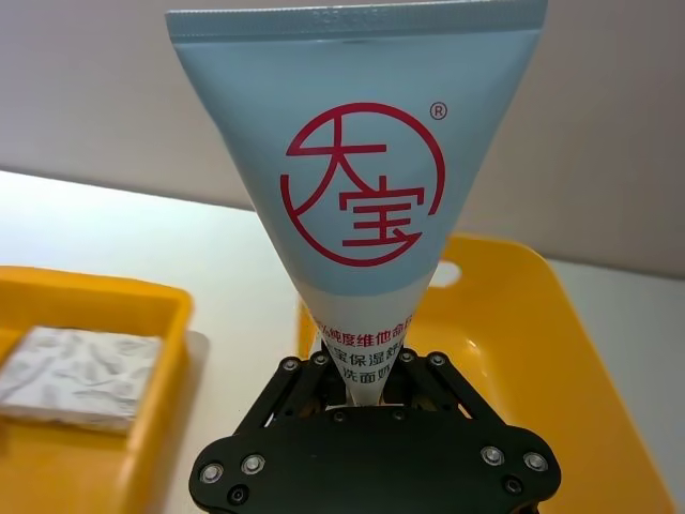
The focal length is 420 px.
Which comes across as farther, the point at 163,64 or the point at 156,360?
the point at 163,64

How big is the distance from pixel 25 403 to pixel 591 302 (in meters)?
0.518

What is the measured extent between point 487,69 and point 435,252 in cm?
4.3

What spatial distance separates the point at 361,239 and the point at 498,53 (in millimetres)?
45

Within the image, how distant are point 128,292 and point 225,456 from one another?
227mm

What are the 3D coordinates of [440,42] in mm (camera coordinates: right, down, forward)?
(17, -37, 72)

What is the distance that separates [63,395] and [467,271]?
0.308 m

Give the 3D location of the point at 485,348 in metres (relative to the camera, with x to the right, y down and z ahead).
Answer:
(0.133, 0.087, 0.394)

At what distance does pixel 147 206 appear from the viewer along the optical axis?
0.456 meters

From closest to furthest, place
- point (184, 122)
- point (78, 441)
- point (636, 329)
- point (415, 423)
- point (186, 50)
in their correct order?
point (186, 50) → point (415, 423) → point (78, 441) → point (184, 122) → point (636, 329)

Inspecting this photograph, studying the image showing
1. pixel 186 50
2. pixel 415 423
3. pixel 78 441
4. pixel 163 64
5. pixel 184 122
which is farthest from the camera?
pixel 184 122

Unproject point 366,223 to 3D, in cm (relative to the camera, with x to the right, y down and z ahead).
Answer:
(0.5, -0.7, 9.1)

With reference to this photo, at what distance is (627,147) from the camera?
0.360m

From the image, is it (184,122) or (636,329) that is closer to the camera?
(184,122)

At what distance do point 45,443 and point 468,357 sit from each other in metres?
0.337

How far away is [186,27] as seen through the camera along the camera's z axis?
0.237ft

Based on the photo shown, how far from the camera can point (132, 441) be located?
0.234 metres

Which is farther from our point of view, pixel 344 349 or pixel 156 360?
pixel 156 360

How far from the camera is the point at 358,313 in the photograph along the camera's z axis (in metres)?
0.111

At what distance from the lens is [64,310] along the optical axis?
12.15 inches

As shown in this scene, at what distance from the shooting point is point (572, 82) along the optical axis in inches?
12.71

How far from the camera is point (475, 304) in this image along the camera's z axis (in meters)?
0.383

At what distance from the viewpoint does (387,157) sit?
0.272 ft
